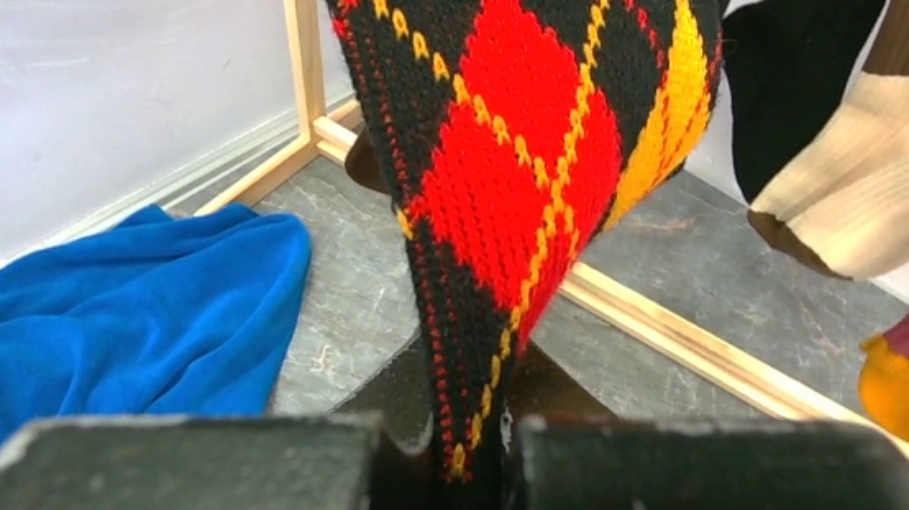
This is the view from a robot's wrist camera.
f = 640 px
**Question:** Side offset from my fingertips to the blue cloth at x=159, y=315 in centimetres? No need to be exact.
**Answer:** 23 centimetres left

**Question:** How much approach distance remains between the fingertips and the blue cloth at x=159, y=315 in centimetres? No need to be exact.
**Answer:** 16 centimetres

